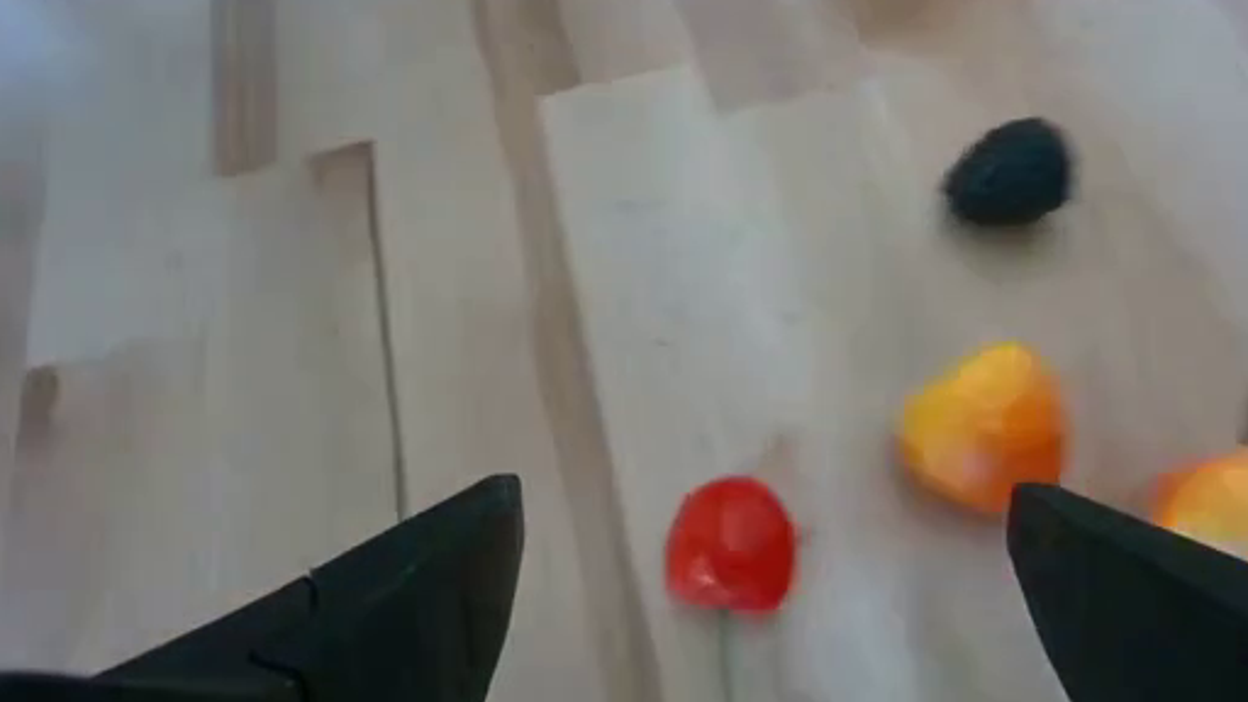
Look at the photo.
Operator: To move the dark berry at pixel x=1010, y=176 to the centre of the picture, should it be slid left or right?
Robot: left
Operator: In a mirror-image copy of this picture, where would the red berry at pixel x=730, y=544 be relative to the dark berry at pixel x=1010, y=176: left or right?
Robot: right
